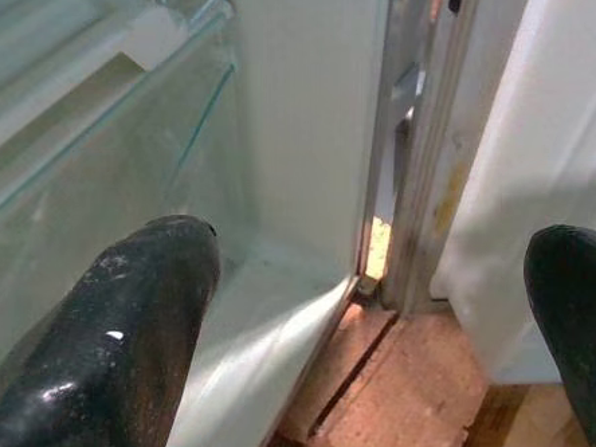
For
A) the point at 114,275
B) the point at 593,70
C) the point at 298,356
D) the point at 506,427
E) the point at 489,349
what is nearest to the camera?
the point at 114,275

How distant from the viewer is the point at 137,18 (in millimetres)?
228

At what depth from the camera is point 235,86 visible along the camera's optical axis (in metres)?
0.318

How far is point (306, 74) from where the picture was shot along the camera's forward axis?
293 millimetres

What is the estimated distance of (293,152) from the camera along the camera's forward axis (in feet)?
1.145

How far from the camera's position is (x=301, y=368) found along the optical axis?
0.395 meters

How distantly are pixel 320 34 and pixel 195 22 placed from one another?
60 millimetres

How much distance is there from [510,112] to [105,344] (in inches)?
9.22

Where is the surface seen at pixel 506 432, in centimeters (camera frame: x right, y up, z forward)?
(21.0, -21.1, 53.7)

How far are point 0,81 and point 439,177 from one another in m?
0.215

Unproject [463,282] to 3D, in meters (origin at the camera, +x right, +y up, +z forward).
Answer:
(0.109, -0.039, 0.354)

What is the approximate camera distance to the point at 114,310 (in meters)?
0.066

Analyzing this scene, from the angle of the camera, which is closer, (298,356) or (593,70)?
(593,70)

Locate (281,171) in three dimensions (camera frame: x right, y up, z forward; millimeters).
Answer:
(-11, 35, 370)

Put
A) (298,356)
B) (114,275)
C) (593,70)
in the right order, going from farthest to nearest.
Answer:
(298,356) → (593,70) → (114,275)

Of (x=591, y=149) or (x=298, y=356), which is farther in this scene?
(x=298, y=356)

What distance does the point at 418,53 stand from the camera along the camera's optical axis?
0.877 feet

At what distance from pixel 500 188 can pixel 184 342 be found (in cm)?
23.1

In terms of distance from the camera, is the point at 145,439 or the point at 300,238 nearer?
the point at 145,439

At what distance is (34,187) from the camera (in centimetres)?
21.3

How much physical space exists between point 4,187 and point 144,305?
6.29 inches

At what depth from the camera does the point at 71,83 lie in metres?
0.212

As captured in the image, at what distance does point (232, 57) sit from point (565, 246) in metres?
0.245
